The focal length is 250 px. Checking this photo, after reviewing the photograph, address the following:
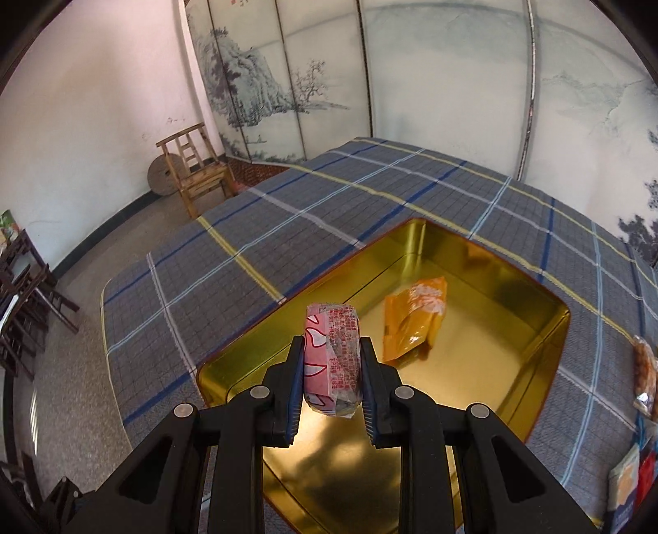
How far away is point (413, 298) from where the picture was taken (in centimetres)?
18.1

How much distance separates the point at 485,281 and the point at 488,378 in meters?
0.091

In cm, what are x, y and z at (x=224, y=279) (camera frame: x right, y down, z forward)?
(-12.1, 0.1, 27.2)

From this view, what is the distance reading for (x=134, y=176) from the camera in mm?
1959

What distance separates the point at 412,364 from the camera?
0.183 metres

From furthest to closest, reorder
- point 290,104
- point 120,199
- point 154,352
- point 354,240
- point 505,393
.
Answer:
point 120,199 > point 290,104 > point 354,240 > point 154,352 > point 505,393

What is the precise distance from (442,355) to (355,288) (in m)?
0.097

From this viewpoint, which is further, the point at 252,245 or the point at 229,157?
the point at 229,157

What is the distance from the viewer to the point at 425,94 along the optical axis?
0.532m

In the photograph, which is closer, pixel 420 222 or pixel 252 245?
pixel 420 222

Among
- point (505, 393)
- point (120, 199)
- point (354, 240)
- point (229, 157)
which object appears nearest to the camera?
point (505, 393)

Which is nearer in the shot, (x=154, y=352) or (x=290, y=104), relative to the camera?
(x=154, y=352)

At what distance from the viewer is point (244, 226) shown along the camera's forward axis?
1.136ft

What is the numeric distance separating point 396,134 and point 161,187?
2503 millimetres

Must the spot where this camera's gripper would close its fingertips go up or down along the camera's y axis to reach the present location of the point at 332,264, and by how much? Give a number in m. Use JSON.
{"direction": "up", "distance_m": 0.051}

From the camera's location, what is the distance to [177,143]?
1439 mm

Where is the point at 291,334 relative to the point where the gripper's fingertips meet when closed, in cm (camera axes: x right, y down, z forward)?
(-3.2, 0.9, 6.9)

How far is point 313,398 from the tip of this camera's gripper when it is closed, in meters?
0.035

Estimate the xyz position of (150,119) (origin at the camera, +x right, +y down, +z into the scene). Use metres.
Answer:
(-1.887, -1.668, 1.743)

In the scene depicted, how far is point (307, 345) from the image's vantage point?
0.110 meters

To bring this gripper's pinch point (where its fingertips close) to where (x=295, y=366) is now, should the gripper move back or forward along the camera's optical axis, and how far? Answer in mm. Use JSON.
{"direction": "back", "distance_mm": 36}

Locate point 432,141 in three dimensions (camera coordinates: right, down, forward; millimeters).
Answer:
(301, -400, 621)

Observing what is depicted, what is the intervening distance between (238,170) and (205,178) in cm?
27.9

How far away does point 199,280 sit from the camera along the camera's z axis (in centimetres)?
27.7

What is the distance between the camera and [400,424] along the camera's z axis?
0.067 m

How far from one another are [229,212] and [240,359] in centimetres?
29.1

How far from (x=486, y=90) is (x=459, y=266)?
0.553 meters
